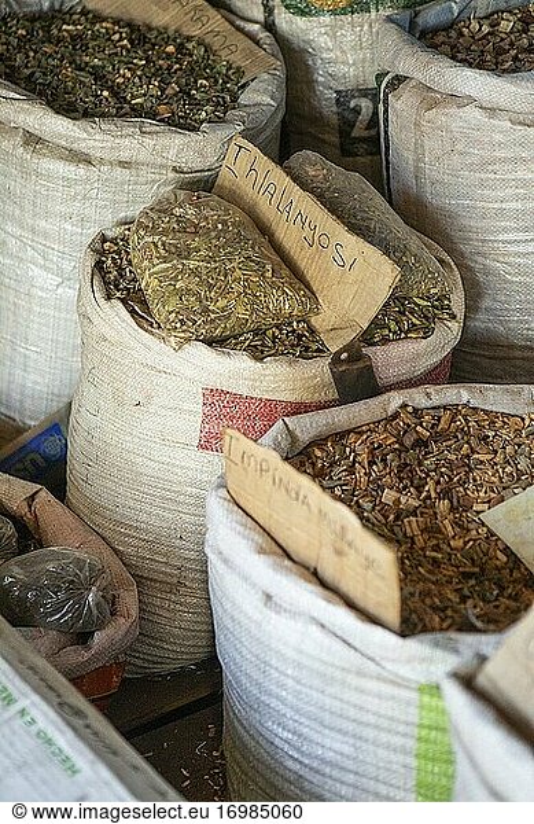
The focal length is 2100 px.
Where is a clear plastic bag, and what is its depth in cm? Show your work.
Position in the image: (212, 271)
Edge pixels: (133, 224), (305, 317)
Size in pixels = √((305 - 133)² + (317 - 224)²) = 196 px
Real size ≈ 24.2 cm
Depth = focal length × real size / size in pixels = 2100 × 24.2 / 196 = 259.3 cm
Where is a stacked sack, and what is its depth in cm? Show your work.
Position in the image: (179, 433)
Edge pixels: (133, 672), (364, 181)
Size in pixels = √((364 - 133)² + (672 - 181)²) = 543 px
Real size ≈ 69.6 cm
Depth = focal length × real size / size in pixels = 2100 × 69.6 / 543 = 269.2 cm
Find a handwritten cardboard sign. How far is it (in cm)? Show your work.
Position in the image: (309, 242)
Edge pixels: (229, 146), (372, 316)
Size in pixels = √((372 - 229)² + (316 - 146)²) = 222 px
Real size ≈ 28.1 cm
Depth = focal length × real size / size in pixels = 2100 × 28.1 / 222 = 265.8 cm
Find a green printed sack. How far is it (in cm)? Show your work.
Position in the image: (330, 653)
Edge pixels: (330, 797), (334, 409)
Size in pixels = √((334 - 330)² + (797 - 409)²) = 388 px
Real size ≈ 41.6 cm
Depth = focal length × real size / size in pixels = 2100 × 41.6 / 388 = 225.2 cm
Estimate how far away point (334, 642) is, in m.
2.19
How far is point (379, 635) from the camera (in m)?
2.15
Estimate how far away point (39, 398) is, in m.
3.18
